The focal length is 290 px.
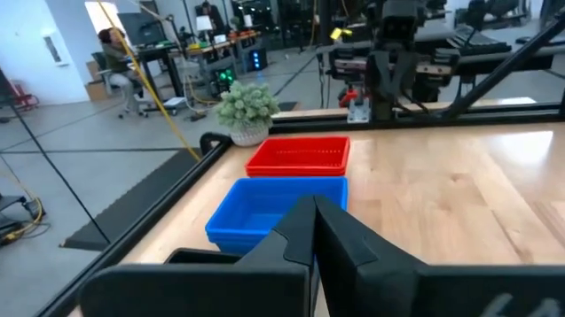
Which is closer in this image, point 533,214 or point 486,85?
point 533,214

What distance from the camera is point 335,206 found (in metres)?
0.092

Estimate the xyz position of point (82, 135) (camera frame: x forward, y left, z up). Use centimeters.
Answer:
(425.1, 296.9, 33.4)

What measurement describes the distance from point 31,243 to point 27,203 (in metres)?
0.743

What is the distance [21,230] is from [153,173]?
1.003 m

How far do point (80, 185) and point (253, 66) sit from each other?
321.9 cm

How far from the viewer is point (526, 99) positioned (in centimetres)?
67.5

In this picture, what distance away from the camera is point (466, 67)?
36.40 inches

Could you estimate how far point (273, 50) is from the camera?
496.5cm

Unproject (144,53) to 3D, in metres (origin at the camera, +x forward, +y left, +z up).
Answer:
(4.298, 2.066, 1.569)

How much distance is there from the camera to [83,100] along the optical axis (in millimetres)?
5325

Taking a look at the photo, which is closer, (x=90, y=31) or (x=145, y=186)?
(x=145, y=186)

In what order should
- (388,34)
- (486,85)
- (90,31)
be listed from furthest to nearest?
(90,31), (486,85), (388,34)

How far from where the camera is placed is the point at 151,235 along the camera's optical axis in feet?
1.435

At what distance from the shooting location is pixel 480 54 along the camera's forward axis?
0.906m

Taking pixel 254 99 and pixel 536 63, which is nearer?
pixel 254 99

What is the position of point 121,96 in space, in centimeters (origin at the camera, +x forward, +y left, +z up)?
(547.7, 307.3, 119.0)

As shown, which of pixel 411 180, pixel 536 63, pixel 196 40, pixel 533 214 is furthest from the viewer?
pixel 196 40

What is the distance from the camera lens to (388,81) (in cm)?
40.1

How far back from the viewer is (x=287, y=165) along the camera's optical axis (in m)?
0.525

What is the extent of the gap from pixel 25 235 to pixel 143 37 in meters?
3.282

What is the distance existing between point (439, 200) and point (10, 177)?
4112mm

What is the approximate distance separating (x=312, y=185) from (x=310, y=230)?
1.005 ft
